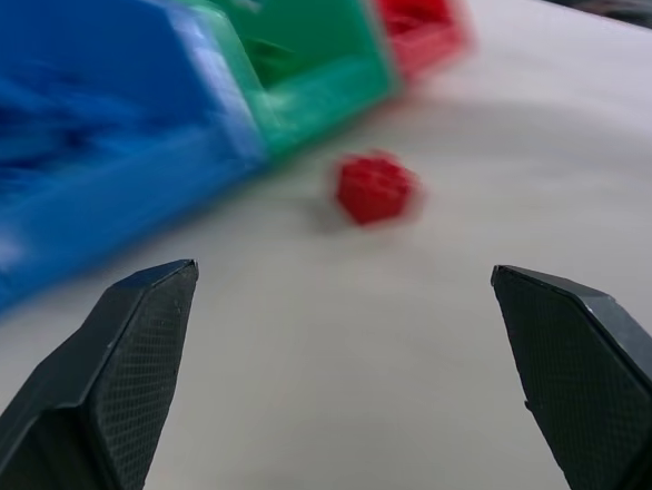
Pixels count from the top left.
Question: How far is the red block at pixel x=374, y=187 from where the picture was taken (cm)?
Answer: 20.4

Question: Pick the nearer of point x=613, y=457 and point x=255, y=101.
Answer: point x=613, y=457

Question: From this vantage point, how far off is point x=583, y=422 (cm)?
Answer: 6.9

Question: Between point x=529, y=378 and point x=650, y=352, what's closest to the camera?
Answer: point x=650, y=352

